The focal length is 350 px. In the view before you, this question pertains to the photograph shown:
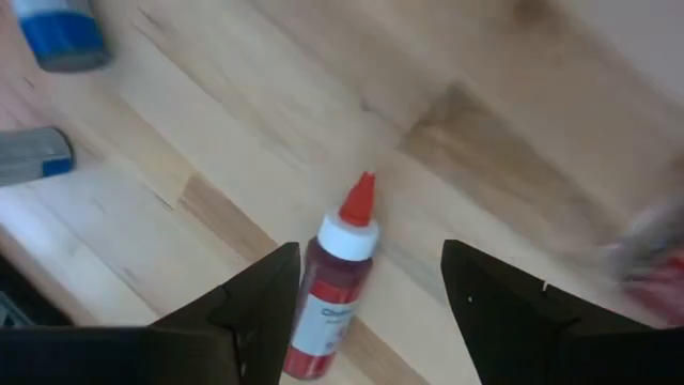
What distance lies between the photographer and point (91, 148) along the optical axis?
23.8 cm

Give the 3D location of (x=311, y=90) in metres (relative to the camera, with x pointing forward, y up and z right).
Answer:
(0.174, 0.053, -0.016)

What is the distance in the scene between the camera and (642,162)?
0.137 metres

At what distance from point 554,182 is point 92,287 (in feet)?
1.106

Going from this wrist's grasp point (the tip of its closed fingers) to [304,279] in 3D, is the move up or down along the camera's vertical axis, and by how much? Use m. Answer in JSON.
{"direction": "down", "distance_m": 0.022}

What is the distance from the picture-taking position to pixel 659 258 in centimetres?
14.4

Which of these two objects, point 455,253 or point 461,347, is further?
point 461,347

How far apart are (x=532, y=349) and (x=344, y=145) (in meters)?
0.129

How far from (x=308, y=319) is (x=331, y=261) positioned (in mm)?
35

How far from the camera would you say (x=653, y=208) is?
0.459 ft

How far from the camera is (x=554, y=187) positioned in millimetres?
150

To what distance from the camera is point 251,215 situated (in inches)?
8.21

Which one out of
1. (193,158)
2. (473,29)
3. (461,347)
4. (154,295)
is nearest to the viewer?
(473,29)

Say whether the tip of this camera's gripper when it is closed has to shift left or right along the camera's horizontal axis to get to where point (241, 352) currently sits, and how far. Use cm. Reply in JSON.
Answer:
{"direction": "left", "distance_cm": 2.8}

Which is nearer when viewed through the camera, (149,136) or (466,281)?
(466,281)

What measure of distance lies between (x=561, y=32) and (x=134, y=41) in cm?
22.1

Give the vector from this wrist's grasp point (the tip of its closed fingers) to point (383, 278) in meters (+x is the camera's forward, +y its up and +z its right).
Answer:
(0.081, -0.026, 0.011)

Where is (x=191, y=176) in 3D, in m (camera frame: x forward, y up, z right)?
(0.216, 0.012, -0.095)

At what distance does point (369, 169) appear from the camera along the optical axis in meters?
0.176

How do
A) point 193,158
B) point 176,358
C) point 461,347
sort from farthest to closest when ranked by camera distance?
1. point 193,158
2. point 461,347
3. point 176,358

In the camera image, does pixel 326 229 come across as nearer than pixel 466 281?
No

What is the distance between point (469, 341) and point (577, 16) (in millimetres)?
127

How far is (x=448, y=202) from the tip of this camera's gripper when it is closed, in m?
0.072

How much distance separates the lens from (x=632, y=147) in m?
0.136

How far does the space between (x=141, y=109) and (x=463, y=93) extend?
0.622ft

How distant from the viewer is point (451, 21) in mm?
145

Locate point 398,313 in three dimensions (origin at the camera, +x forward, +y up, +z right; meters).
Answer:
(0.194, -0.066, 0.030)
